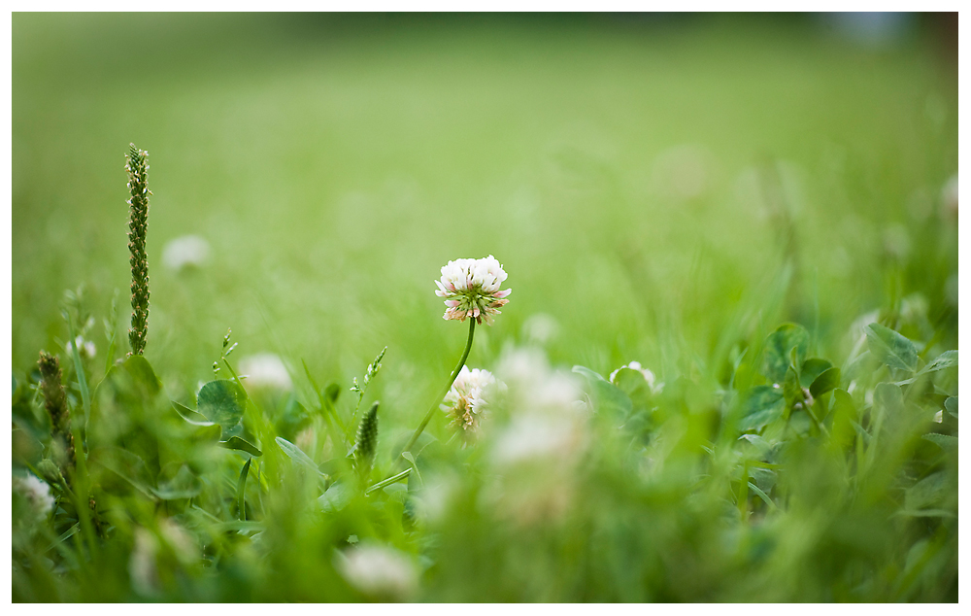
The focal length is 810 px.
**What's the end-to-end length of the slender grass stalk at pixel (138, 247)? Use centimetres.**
It's about 5.7 cm long.

